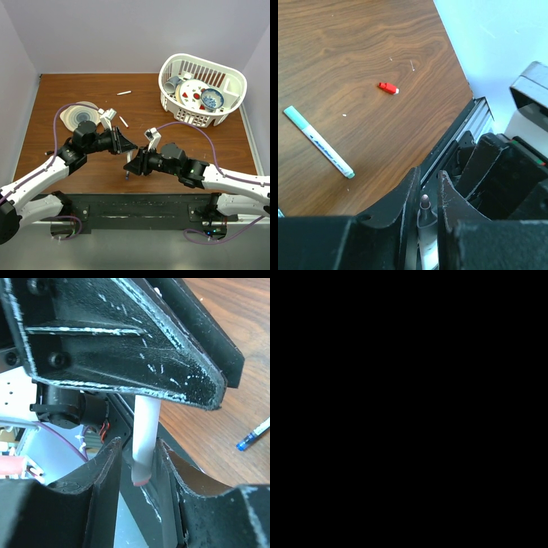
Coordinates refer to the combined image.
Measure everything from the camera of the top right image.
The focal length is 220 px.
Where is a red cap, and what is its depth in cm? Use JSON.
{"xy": [387, 87], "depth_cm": 39.8}
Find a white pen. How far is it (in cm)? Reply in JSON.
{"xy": [426, 228], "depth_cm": 12.4}
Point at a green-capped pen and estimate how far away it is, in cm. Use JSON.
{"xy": [318, 142], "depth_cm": 28.7}
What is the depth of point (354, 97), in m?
0.352
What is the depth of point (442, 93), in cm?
56.8
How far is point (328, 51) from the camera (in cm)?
32.8
